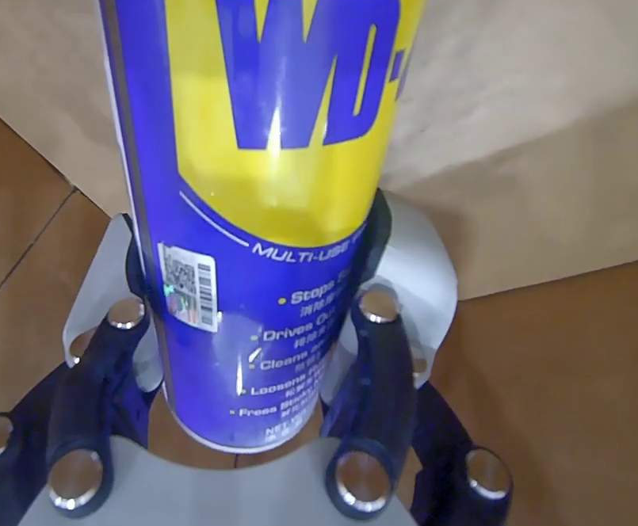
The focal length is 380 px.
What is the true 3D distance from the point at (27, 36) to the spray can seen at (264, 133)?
Roughly 109 millimetres.
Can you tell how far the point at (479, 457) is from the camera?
Roughly 84 millimetres.
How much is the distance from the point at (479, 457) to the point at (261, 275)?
Roughly 56 millimetres.
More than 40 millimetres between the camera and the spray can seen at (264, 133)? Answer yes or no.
Yes.
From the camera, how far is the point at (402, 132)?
Roughly 129 millimetres.
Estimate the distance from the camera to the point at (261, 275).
Roughly 85 millimetres.
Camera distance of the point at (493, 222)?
Roughly 156 millimetres.
